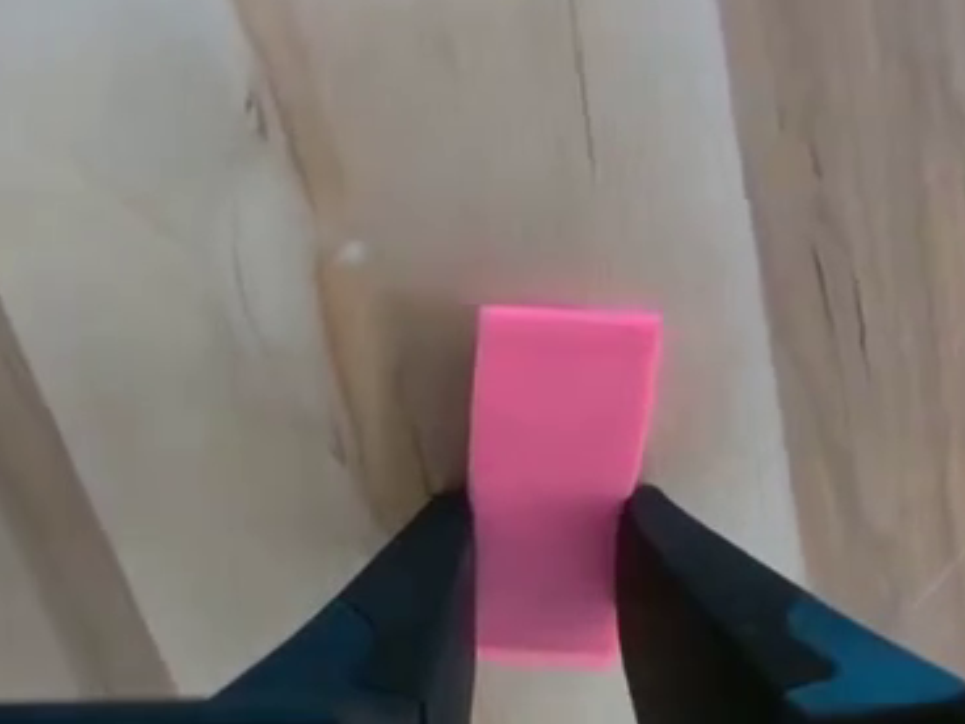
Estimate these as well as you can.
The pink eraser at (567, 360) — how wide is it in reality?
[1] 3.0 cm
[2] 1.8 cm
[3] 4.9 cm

[2]

